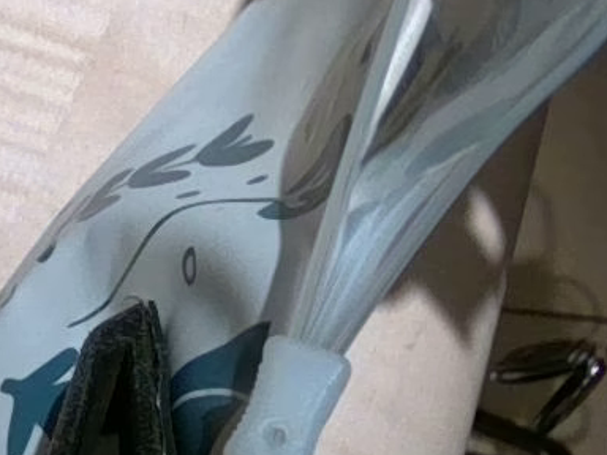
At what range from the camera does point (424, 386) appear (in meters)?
0.260

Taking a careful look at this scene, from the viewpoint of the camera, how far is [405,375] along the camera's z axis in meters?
0.258

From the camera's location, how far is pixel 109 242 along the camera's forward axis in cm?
14.3

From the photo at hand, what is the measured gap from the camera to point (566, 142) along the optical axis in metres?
1.300

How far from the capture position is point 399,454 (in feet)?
0.813

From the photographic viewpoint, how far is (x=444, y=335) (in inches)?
10.61

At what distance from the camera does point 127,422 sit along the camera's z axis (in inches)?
4.11

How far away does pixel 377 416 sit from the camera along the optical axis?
9.80 inches
